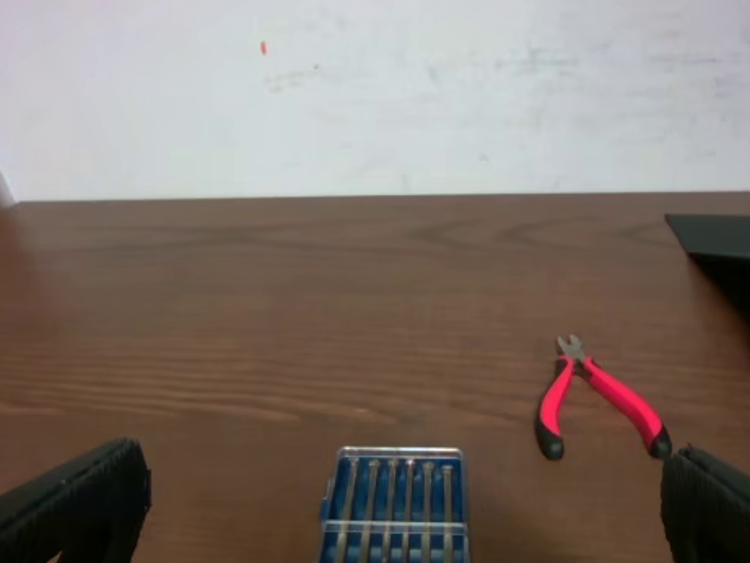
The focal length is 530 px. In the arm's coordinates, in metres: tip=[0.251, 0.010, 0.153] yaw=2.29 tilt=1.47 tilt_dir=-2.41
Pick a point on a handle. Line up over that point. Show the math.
Handle: at (545, 423)
Going straight down, the gripper lands: below the picture
Error right in the picture ≈ 0.072 m
Error up in the picture ≈ 0.152 m
Picture right, in the arm's axes = (cos(yaw), sin(yaw)) = (cos(2.29), sin(2.29)) = (-0.659, 0.752)
Picture up, in the arm's axes = (-sin(yaw), cos(yaw)) = (-0.752, -0.659)
Move = error right × picture right + error up × picture up = 0.072 × (-0.659, 0.752) + 0.152 × (-0.752, -0.659) = (-0.162, -0.046) m
Goal = tip + move = (0.251, 0.010) + (-0.162, -0.046) = (0.089, -0.036) m
Length of the move = √((-0.162)² + (-0.046)²) = 0.168 m
Lined up to begin with (within 0.02 m)? 0.168 ≥ 0.02, so no
